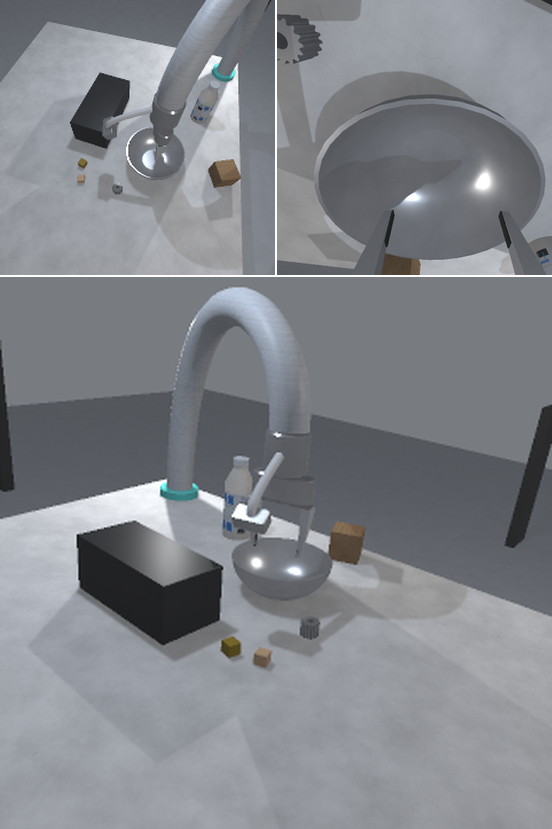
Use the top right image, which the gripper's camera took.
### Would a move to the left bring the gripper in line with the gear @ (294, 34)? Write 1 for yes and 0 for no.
1

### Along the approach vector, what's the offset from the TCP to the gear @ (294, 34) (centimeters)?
Approx. 5 centimeters

